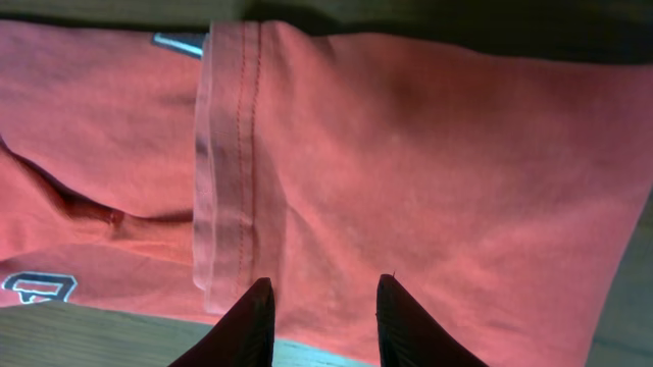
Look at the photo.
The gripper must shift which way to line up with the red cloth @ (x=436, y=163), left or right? right
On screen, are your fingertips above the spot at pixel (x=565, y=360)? yes
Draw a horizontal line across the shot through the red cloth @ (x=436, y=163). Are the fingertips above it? no
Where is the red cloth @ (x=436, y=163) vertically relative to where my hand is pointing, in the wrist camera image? 16 mm up
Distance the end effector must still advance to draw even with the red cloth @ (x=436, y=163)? 70 mm
